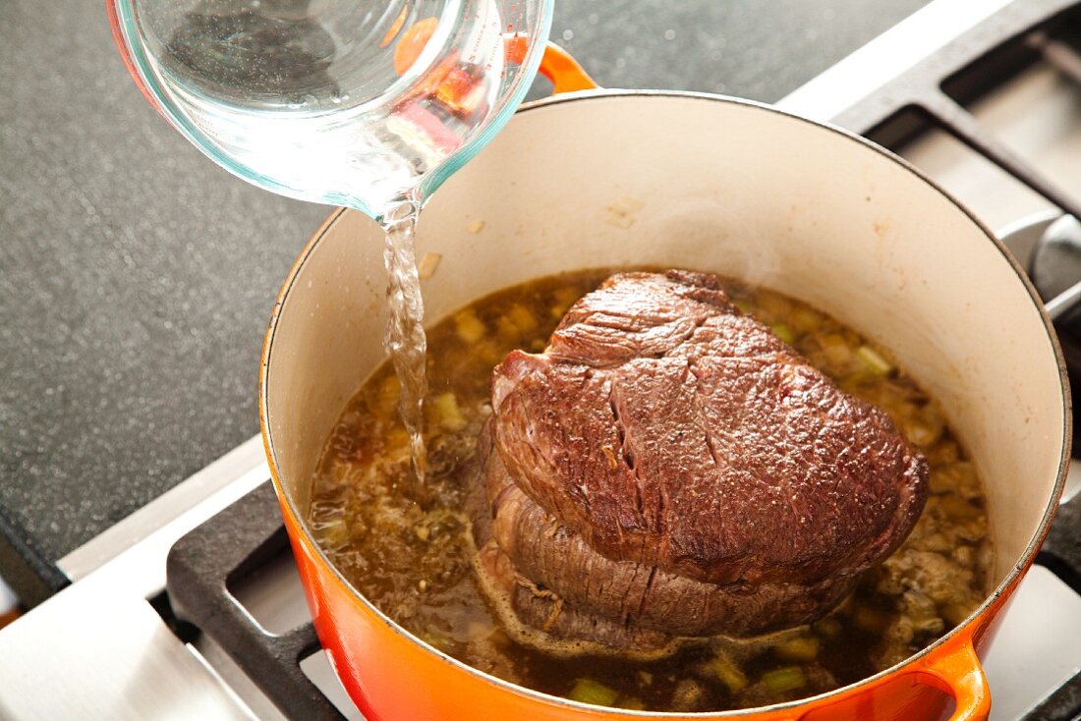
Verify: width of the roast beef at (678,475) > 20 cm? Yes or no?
No.
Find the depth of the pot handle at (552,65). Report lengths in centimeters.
About 72.3 cm.
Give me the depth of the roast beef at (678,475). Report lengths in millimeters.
About 627 mm.
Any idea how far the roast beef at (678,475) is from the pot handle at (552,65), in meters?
About 0.183 m.
